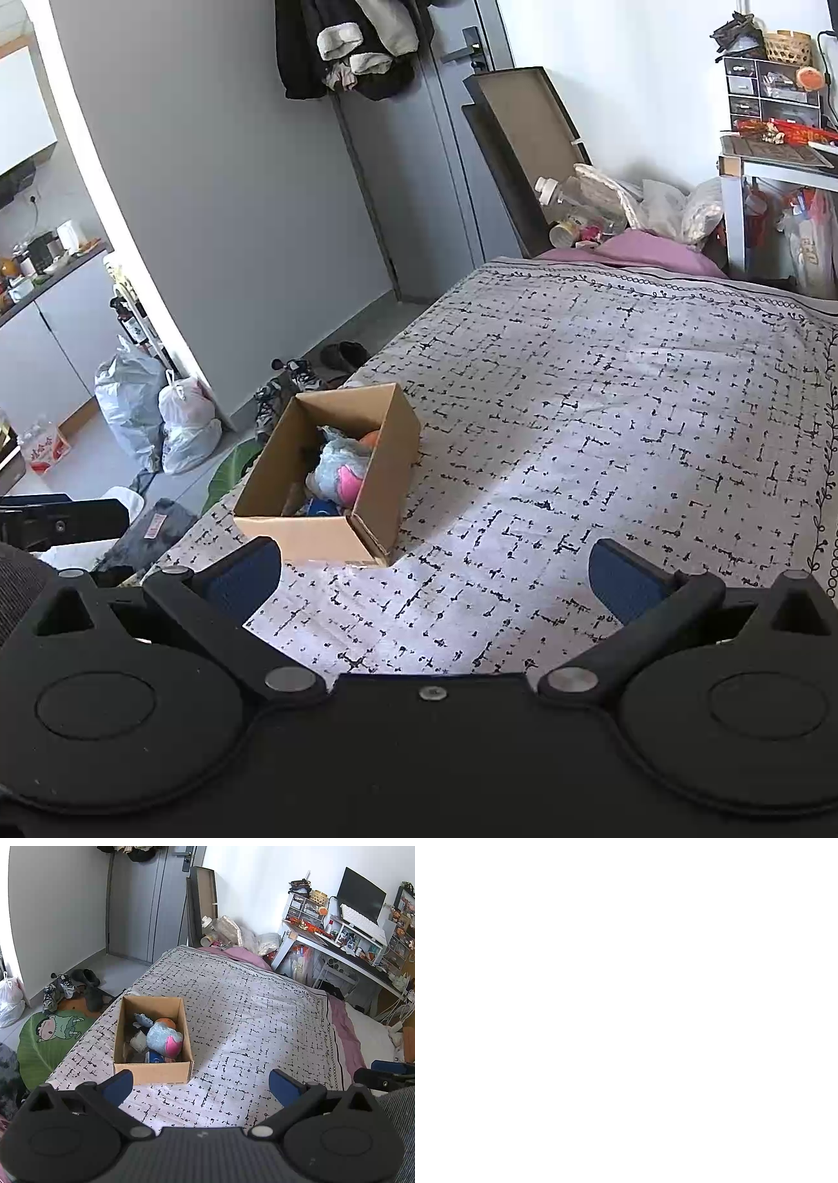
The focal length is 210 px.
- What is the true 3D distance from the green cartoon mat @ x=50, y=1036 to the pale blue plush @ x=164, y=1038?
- Approximately 959 millimetres.
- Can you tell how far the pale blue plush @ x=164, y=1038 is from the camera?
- Approximately 437 millimetres.
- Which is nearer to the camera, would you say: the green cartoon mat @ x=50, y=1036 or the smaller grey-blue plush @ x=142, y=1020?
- The smaller grey-blue plush.
